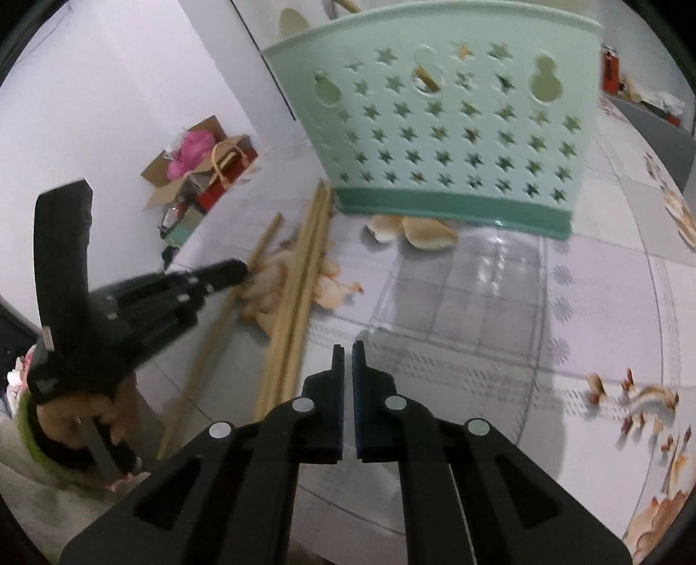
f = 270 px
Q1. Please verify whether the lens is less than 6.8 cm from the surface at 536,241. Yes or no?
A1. no

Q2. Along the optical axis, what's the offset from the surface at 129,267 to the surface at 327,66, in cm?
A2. -101.2 cm

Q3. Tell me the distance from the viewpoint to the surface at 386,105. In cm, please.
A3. 12.1 cm

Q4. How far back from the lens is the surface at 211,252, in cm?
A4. 25.2 cm

